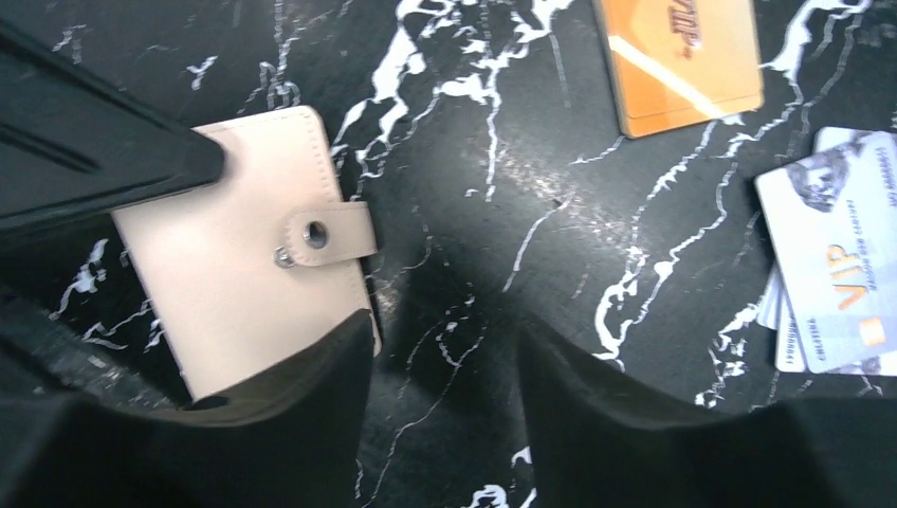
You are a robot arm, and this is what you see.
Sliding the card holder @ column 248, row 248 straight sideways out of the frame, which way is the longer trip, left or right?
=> right
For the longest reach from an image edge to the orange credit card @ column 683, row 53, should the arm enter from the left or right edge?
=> left
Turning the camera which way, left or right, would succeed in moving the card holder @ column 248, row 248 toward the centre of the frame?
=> left
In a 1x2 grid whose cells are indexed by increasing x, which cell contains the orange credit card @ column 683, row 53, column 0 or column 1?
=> column 1
